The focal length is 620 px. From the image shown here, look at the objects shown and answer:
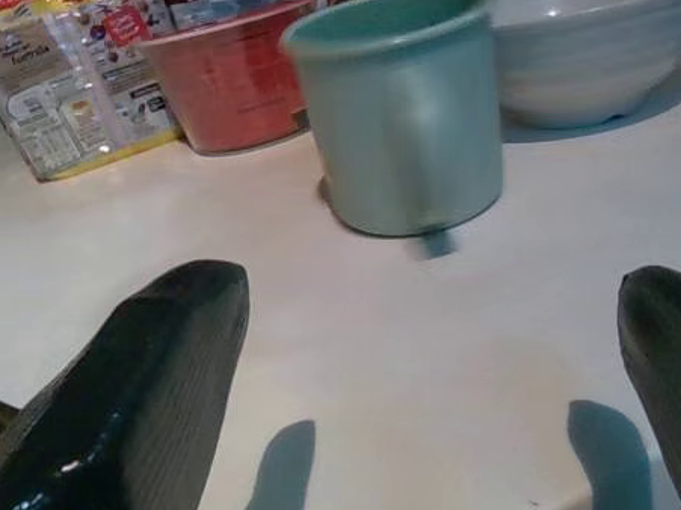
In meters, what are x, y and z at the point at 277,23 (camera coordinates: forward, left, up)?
(0.394, 0.041, 0.149)

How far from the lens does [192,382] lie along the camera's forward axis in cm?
8.0

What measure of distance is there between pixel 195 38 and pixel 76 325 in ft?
0.681

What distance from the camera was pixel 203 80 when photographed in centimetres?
40.3

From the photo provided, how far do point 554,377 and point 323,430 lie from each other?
2.46 inches

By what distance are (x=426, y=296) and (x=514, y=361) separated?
47mm

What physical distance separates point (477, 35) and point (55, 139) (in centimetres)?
36.7

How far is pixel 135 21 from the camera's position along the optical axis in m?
0.468

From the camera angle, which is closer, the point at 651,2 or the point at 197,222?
the point at 651,2

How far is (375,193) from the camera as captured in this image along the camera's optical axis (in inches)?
9.39

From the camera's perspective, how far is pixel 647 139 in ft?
0.900

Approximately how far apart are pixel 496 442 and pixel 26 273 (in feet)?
0.888

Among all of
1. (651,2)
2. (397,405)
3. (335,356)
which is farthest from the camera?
(651,2)

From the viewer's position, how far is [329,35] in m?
0.271

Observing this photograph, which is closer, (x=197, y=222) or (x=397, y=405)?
(x=397, y=405)

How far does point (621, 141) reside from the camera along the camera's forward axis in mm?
280

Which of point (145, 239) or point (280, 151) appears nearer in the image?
point (145, 239)

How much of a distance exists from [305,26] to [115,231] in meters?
0.164

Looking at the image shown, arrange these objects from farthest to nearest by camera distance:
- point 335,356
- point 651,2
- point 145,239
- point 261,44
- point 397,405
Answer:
point 261,44 → point 145,239 → point 651,2 → point 335,356 → point 397,405

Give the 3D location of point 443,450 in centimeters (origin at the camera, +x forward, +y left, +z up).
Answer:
(14.8, -2.5, -4.7)

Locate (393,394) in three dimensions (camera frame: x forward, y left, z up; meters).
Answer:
(0.170, -0.015, -0.039)

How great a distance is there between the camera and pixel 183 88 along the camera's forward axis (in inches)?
16.26

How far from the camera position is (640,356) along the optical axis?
9.4cm
